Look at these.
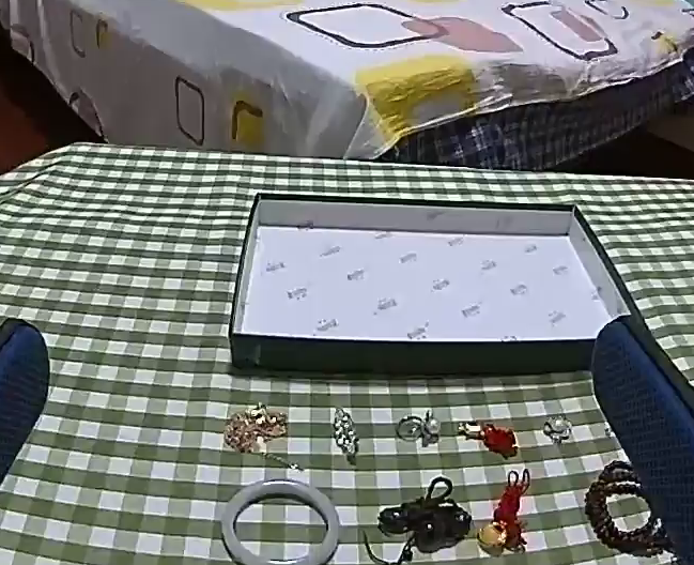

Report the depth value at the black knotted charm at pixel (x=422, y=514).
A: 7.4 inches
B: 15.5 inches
B
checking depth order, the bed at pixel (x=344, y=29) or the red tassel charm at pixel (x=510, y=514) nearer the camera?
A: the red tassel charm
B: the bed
A
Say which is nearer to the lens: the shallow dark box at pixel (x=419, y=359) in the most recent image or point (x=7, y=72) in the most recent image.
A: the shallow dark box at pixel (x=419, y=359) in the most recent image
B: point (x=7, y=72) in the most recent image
A
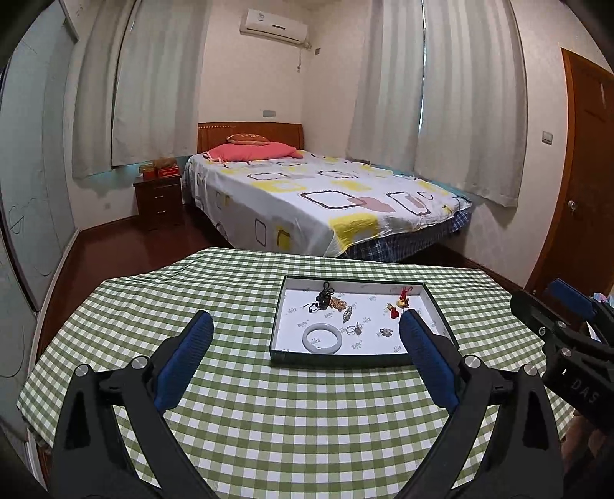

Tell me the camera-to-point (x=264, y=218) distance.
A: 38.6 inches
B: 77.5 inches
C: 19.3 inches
A
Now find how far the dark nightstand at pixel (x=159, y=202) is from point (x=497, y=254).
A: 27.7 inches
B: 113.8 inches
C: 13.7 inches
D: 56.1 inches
B
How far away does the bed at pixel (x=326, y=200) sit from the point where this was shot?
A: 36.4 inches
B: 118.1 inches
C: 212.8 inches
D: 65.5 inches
A
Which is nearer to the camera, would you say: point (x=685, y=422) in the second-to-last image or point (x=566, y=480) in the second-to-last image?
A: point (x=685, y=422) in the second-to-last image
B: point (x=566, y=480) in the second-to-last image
A
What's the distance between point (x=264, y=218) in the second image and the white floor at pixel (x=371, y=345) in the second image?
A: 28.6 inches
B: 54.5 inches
A
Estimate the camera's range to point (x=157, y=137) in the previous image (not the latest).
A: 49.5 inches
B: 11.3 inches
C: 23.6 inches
A
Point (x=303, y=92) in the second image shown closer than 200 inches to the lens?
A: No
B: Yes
B
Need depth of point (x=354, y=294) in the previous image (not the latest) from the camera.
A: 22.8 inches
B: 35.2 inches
A
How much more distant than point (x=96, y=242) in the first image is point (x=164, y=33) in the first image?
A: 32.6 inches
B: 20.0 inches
B
